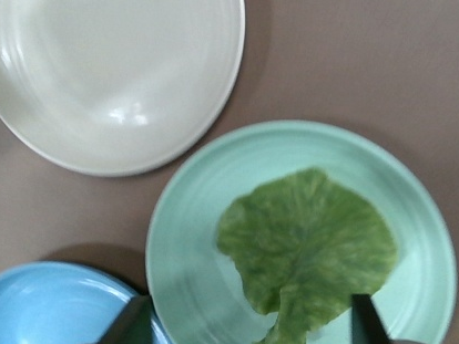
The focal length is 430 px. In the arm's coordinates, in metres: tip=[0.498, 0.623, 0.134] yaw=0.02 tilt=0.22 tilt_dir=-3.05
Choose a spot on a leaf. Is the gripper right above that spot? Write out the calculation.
Leaf: at (308, 245)
Going straight down, the gripper lands at: (302, 220)
Offset right in the picture: about 0.005 m
Offset up in the picture: about -0.016 m
Picture right, in the arm's axes = (cos(yaw), sin(yaw)) = (cos(0.02), sin(0.02)) = (1.000, 0.020)
Picture up, in the arm's axes = (-sin(yaw), cos(yaw)) = (-0.020, 1.000)
Move = offset right * picture right + offset up * picture up = 0.005 * (1.000, 0.020) + (-0.016) * (-0.020, 1.000) = (0.005, -0.016) m
Goal = tip + move = (0.498, 0.623) + (0.005, -0.016) = (0.503, 0.607) m
Distance to move = sqrt(0.005^2 + (-0.016)^2) = 0.017 m
Lined up (within 0.02 m)? 0.017 < 0.02, so yes
